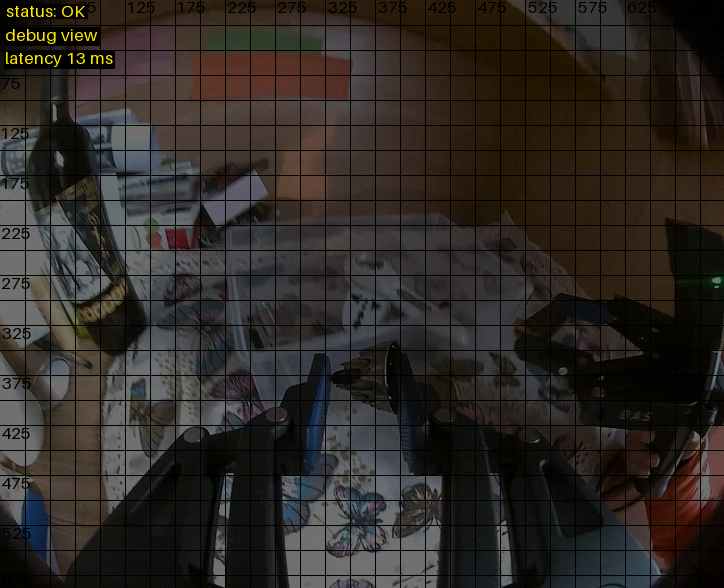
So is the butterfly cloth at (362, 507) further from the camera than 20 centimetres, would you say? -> No
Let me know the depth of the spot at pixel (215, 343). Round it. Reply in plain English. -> I'd estimate 21 centimetres.
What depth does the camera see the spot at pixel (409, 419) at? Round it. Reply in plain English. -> Roughly 8 centimetres.
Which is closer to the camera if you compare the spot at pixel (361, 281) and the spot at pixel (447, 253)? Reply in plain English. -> Going with the spot at pixel (361, 281).
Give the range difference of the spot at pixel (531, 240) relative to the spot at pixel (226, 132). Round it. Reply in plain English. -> by 14 centimetres
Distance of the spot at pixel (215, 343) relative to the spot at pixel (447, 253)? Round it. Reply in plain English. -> Close to 34 centimetres.
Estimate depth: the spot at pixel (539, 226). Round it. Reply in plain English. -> Estimated at 40 centimetres.
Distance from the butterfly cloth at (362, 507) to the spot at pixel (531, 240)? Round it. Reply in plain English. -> I'd say 47 centimetres.
